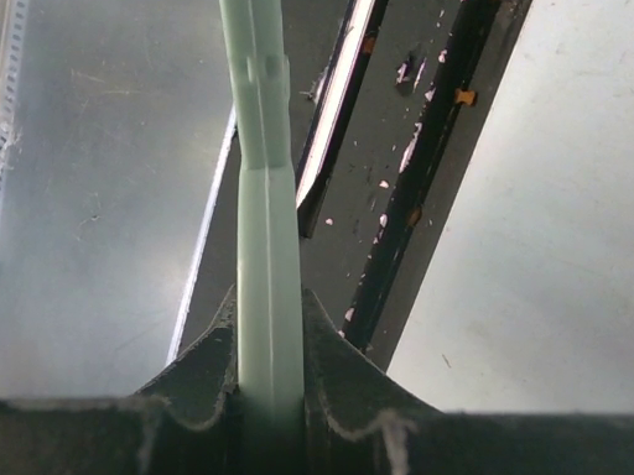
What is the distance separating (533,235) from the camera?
0.23 m

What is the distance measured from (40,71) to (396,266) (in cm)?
42.4

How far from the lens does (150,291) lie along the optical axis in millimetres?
395

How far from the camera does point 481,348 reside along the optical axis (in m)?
0.24

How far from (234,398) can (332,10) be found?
247 millimetres

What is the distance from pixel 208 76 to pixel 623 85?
23.6cm

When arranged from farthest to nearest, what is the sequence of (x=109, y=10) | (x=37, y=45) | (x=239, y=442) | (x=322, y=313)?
(x=37, y=45), (x=109, y=10), (x=322, y=313), (x=239, y=442)

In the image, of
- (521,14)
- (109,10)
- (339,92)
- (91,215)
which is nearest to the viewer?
(521,14)

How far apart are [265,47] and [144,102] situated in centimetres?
33.9

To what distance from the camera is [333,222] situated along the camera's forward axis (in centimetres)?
28.7

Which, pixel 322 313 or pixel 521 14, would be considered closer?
pixel 322 313

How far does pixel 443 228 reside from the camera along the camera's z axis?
0.25m

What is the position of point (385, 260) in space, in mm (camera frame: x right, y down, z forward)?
(34, 12, 272)

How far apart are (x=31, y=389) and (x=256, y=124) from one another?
22.52 inches

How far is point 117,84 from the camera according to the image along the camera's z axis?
1.361ft

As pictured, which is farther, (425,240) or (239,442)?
(425,240)

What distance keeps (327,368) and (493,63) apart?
0.19 metres

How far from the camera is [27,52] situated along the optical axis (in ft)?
1.70

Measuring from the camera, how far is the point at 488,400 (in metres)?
0.24

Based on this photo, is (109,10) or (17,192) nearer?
(109,10)

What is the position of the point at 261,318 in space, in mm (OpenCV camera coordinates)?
(-9, 13, 85)

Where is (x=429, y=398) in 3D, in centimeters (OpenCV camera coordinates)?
(5.3, 7.7, 25.9)

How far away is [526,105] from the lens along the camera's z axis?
0.23 metres
